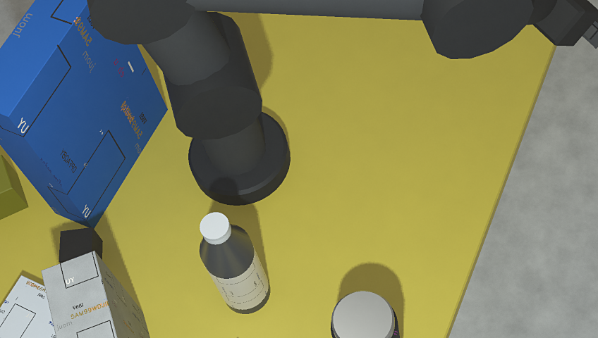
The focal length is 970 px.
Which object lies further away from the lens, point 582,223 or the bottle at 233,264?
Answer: Point 582,223.
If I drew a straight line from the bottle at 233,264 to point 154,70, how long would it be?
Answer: ~15.7 in
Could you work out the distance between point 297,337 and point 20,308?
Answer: That's roughly 12.8 in.
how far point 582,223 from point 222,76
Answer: 42.4 in
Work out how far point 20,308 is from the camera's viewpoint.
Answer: It's roughly 44.4 in from the lens.
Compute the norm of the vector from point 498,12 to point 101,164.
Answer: 21.1 in
